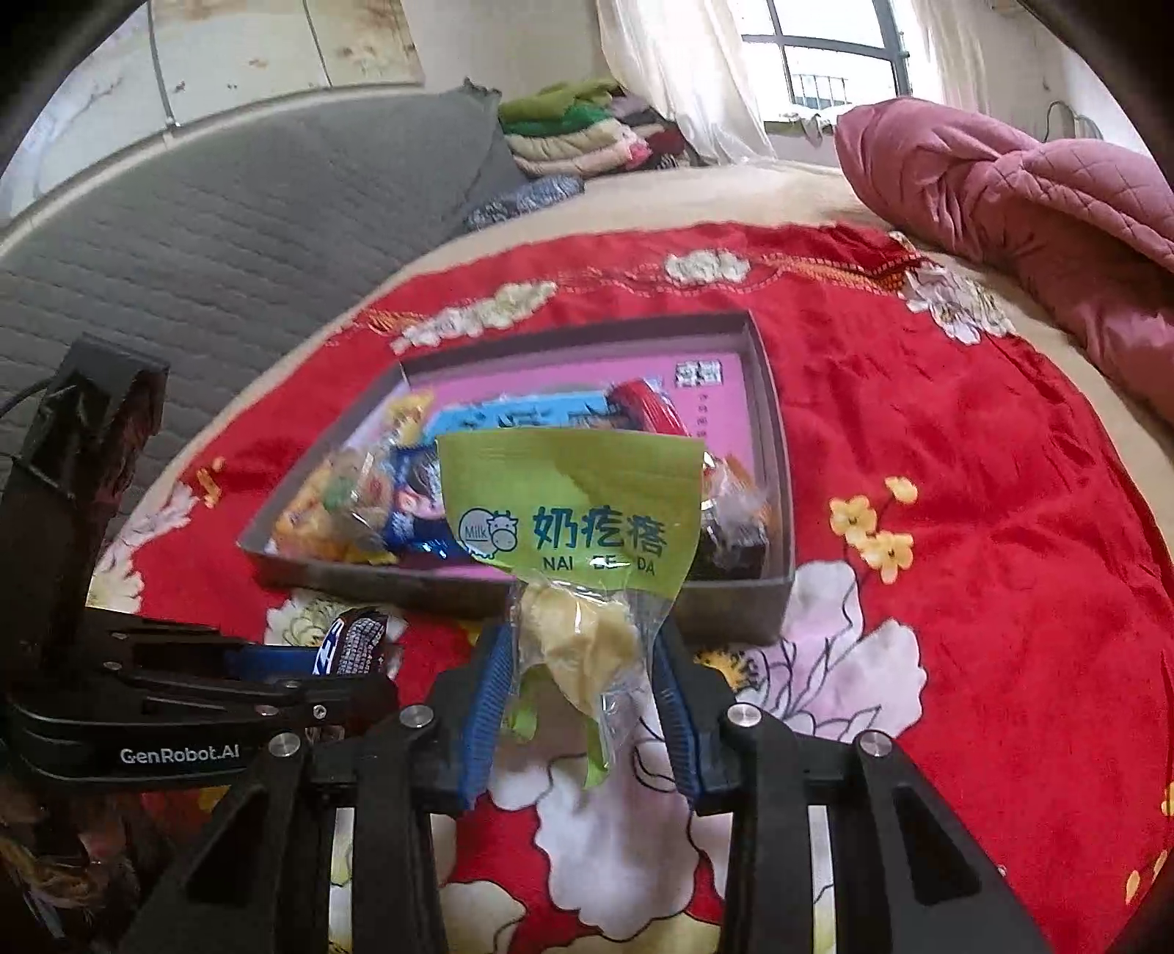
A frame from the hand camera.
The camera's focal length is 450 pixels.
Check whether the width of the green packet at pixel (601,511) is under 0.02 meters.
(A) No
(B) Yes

A

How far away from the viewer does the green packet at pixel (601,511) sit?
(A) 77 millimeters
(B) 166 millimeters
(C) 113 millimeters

C

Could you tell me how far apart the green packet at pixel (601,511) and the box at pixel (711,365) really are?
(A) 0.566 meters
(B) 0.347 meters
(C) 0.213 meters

C

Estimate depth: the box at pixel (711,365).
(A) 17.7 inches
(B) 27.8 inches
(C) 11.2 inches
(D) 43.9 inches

C

